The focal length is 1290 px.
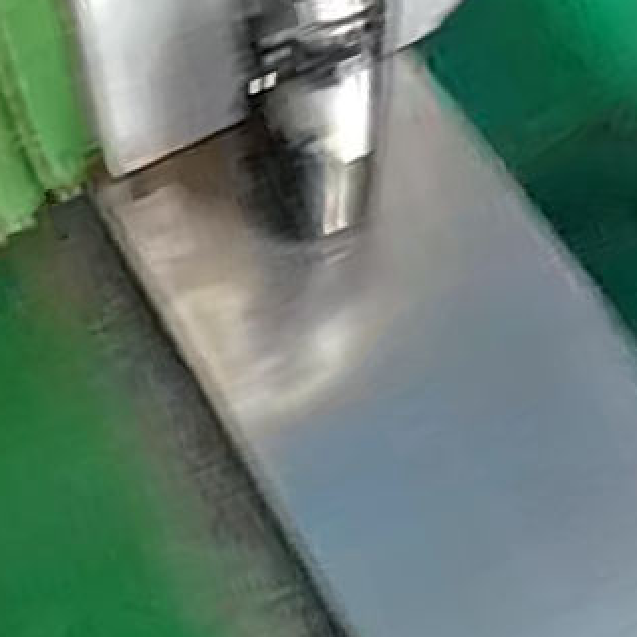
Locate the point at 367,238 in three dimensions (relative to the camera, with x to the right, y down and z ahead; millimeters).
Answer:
(32, -51, 832)

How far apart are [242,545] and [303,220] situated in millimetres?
216

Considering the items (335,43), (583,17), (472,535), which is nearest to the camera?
(335,43)

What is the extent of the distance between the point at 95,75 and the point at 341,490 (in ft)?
0.931

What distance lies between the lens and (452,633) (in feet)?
2.420

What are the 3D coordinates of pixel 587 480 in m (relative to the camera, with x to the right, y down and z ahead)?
(0.158, 0.095, 0.767)

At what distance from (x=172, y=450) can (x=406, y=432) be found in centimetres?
14.3

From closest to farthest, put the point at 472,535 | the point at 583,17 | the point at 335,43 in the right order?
the point at 335,43
the point at 472,535
the point at 583,17

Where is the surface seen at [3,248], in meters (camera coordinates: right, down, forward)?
(-0.204, -0.045, 0.825)

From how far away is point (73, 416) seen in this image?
2.640 ft

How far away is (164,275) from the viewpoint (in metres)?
0.805

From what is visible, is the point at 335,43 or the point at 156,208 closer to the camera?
the point at 335,43

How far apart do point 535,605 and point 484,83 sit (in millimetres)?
1450

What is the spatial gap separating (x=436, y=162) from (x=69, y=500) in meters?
0.316

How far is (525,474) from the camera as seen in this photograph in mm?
775

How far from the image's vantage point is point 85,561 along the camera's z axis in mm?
769

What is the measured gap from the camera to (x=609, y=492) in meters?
0.763

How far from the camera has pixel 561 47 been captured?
201.7cm

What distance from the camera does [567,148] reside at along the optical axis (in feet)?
6.648

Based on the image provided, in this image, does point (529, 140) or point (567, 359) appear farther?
point (529, 140)

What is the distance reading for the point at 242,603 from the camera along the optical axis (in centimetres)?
74.3

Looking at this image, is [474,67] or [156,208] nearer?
[156,208]

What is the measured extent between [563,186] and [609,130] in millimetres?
136
